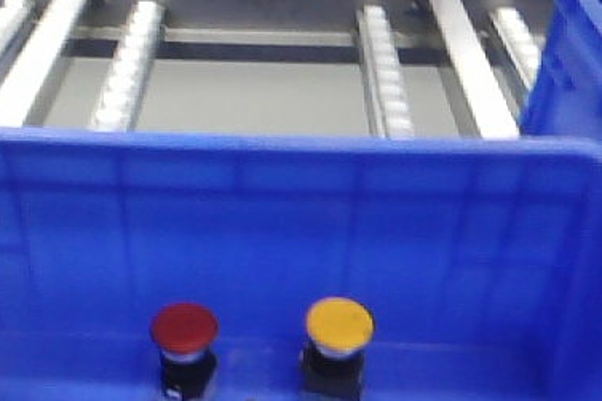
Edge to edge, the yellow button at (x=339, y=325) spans 3.7 cm.
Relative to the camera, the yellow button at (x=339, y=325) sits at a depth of 45.2 cm.
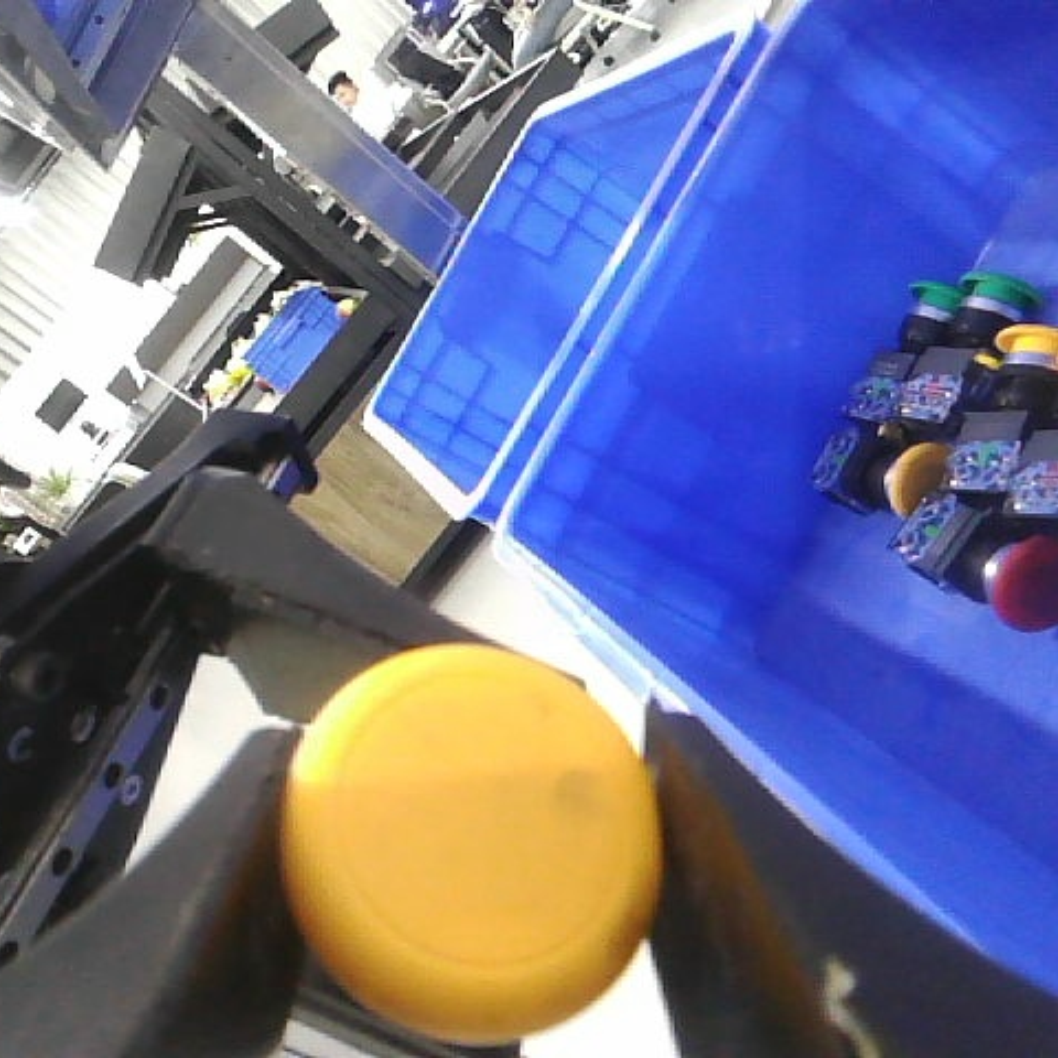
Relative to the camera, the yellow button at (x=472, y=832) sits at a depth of 10.3 cm.
